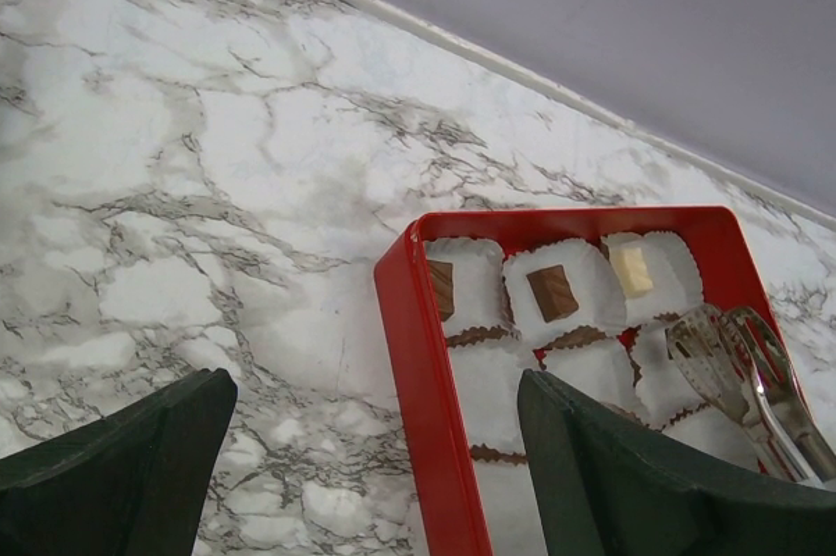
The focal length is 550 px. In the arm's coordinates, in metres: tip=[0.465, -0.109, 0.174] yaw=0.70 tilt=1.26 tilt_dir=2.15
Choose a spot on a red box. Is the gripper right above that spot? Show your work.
Red box: at (456, 534)
Where the gripper would land: (277, 448)
Offset right in the image ~ 0.083 m
Offset up in the image ~ -0.041 m
Image right, in the arm's axes = (cos(yaw), sin(yaw)) = (cos(0.70), sin(0.70)) = (0.765, 0.644)
Image up, in the arm's axes = (-sin(yaw), cos(yaw)) = (-0.644, 0.765)
Move = offset right * image right + offset up * image up = 0.083 * (0.765, 0.644) + (-0.041) * (-0.644, 0.765) = (0.090, 0.022) m
New position = tip + move = (0.465, -0.109) + (0.090, 0.022) = (0.555, -0.087) m
Distance to move = sqrt(0.090**2 + 0.022**2) = 0.093 m
Lined up (within 0.02 m)? 0.093 >= 0.02, so no
